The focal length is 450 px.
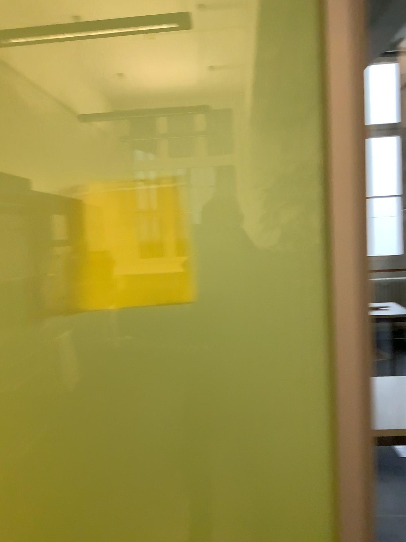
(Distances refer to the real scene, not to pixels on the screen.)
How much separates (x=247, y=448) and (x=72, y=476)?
13.2 inches

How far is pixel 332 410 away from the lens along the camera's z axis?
792 millimetres

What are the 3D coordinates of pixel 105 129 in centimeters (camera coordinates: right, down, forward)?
(-17, -24, 79)

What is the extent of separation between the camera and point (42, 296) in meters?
0.82

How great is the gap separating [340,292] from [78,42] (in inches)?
24.5

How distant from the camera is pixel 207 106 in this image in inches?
30.4

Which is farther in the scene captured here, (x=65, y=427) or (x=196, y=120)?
(x=65, y=427)

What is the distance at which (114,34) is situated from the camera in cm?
77

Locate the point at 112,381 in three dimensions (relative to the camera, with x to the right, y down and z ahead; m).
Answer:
(-0.17, 0.21, 0.82)

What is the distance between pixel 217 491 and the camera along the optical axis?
32.5 inches

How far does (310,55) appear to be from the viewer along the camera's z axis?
75cm

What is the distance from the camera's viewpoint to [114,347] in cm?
82

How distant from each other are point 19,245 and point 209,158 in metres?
0.37

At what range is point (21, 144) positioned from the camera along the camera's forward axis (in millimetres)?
796

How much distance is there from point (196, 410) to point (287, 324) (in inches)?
9.0

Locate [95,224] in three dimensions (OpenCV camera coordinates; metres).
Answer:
(-0.19, -0.07, 0.81)

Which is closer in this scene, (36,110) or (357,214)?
(357,214)

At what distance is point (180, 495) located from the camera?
833mm

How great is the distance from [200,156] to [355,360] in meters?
0.43

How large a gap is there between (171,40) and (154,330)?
505 millimetres

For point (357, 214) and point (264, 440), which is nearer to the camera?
point (357, 214)
